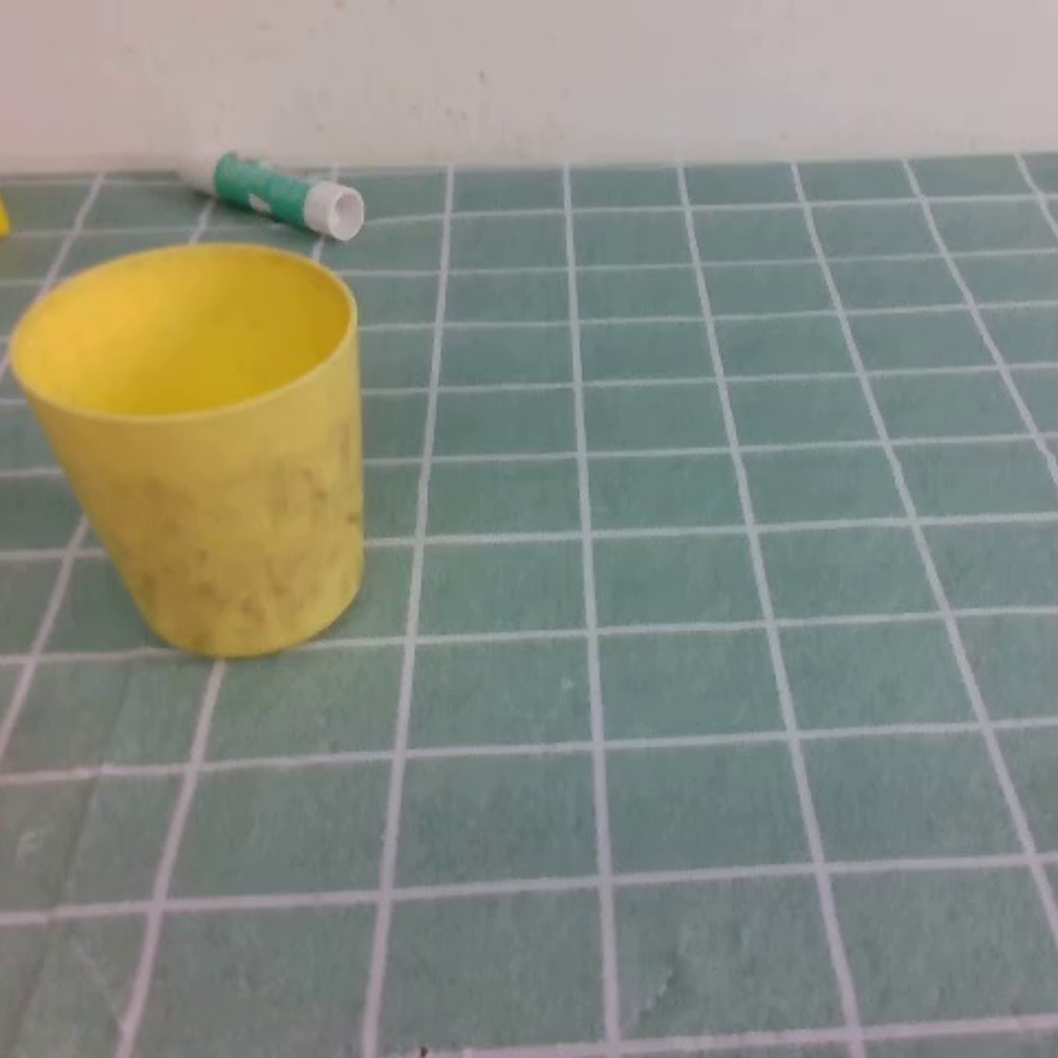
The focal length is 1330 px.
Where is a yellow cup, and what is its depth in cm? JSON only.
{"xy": [201, 455], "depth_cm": 29.5}
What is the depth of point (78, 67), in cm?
56.5
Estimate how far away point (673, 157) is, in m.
0.61
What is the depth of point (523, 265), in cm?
52.8
